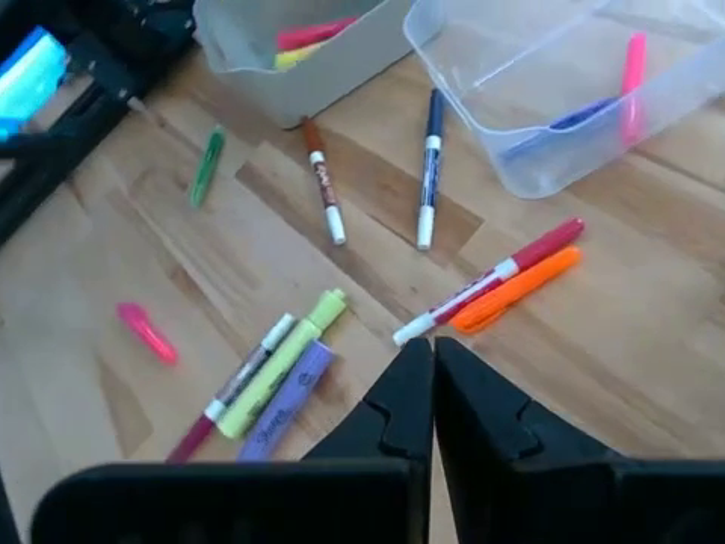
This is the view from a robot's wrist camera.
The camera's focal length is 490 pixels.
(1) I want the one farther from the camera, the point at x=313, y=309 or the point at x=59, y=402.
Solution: the point at x=59, y=402
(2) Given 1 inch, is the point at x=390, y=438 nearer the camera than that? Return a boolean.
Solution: false
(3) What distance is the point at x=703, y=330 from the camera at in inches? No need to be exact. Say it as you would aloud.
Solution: ten inches
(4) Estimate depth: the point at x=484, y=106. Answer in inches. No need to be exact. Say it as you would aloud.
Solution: fourteen inches
